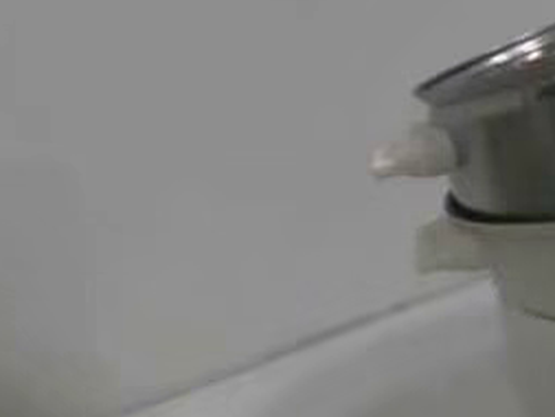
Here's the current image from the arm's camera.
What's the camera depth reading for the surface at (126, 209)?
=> Close to 29.3 in.
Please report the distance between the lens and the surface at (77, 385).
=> That's 30.7 in.
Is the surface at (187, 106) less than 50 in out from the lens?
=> yes
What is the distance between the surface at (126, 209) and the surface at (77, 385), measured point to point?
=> Roughly 8.0 in in a straight line.
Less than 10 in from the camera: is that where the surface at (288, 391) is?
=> no
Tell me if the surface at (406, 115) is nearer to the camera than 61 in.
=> yes
